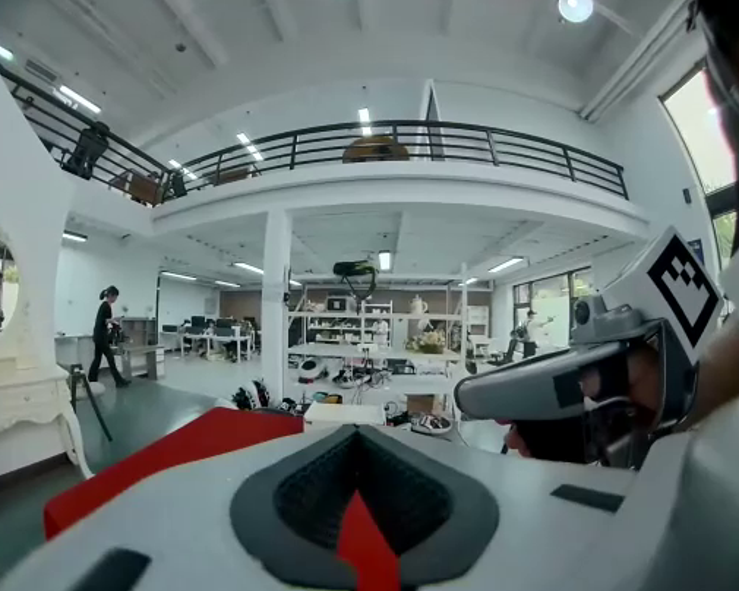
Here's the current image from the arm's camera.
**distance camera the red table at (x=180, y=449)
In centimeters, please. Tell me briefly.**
40 centimeters.

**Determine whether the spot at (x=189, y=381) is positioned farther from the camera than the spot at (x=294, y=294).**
nope

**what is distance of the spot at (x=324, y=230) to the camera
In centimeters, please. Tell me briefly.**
Roughly 376 centimeters.

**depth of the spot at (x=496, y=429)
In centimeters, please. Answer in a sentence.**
I'd estimate 203 centimeters.

